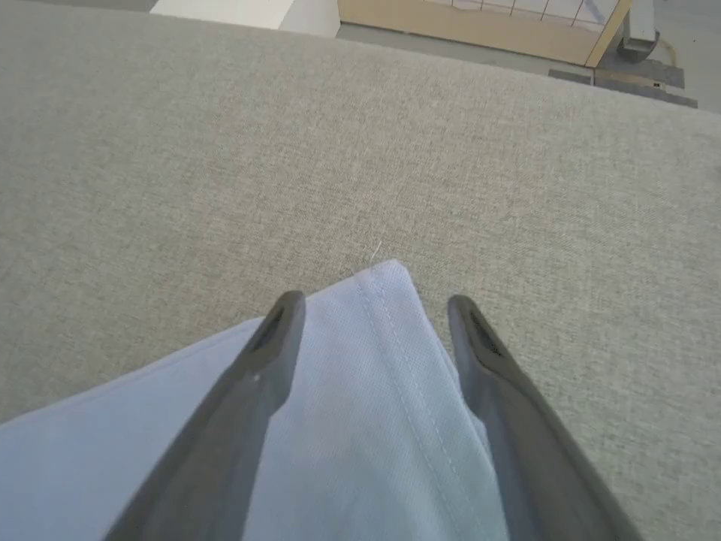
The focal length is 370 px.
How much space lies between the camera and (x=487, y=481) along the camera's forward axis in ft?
0.375

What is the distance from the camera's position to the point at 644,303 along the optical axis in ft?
0.449

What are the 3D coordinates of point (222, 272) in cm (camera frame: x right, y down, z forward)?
(-5.5, 0.1, 15.0)

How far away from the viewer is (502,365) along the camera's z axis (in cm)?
8.1

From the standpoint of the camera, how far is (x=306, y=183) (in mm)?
165

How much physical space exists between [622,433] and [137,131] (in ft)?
0.794

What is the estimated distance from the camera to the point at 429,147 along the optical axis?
0.170 m

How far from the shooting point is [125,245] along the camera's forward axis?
157 mm

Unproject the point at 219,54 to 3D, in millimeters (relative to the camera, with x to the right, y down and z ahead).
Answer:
(-79, -121, 205)

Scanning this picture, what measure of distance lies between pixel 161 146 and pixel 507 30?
66.5 cm

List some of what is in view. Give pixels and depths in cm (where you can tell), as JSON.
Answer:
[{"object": "wooden-framed grid panel", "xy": [467, 34], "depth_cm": 65.5}, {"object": "plain white block", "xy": [242, 10]}]

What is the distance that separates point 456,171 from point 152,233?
135 mm

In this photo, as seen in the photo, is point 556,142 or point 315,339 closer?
point 315,339

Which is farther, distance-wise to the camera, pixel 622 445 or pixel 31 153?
pixel 31 153

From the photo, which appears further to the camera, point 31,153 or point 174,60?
point 174,60

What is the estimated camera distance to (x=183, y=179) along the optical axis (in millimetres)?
169

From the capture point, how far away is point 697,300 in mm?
136

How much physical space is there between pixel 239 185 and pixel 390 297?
0.086 m
